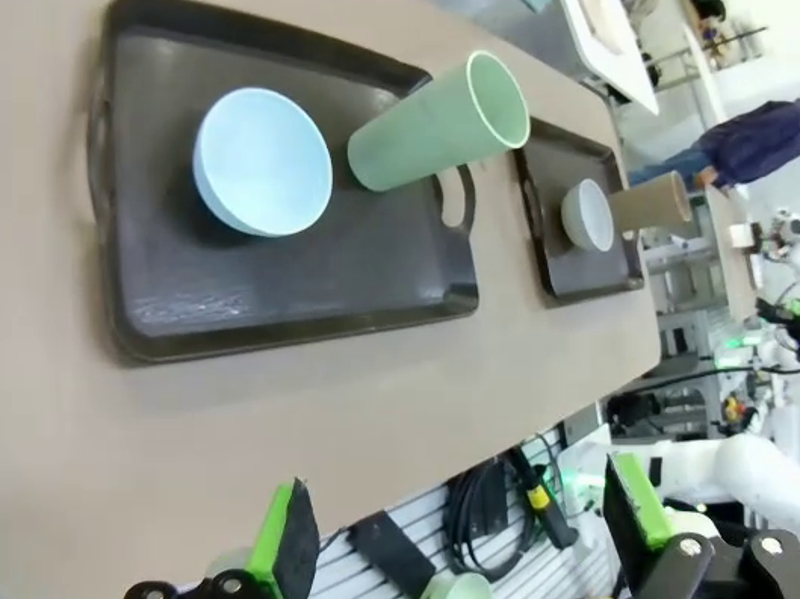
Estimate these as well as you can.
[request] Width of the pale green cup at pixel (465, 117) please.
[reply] 0.076 m.
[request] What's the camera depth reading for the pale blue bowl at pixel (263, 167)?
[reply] 0.425 m.
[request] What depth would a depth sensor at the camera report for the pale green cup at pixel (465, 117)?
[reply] 0.442 m.
